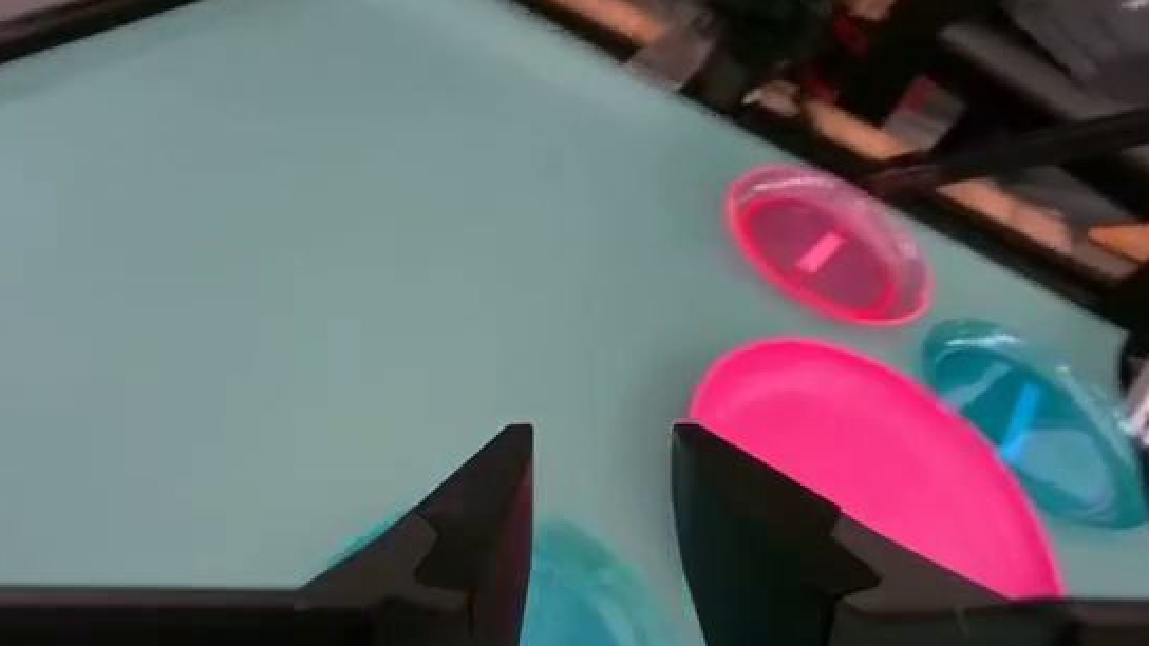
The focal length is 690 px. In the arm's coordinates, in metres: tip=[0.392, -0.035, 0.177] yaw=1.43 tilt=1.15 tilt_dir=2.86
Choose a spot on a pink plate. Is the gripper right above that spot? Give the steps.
Pink plate: at (805, 402)
Going straight down, the gripper lands: below the picture
Error right in the picture ≈ 0.200 m
Error up in the picture ≈ 0.183 m
Picture right, in the arm's axes = (cos(yaw), sin(yaw)) = (cos(1.43), sin(1.43)) = (0.140, 0.990)
Picture up, in the arm's axes = (-sin(yaw), cos(yaw)) = (-0.990, 0.140)
Move = error right × picture right + error up × picture up = 0.200 × (0.140, 0.990) + 0.183 × (-0.990, 0.140) = (-0.153, 0.224) m
New position = tip + move = (0.392, -0.035) + (-0.153, 0.224) = (0.239, 0.189) m
Distance to move = √((-0.153)² + 0.224²) = 0.271 m
Lined up (within 0.02 m)? 0.271 ≥ 0.02, so no
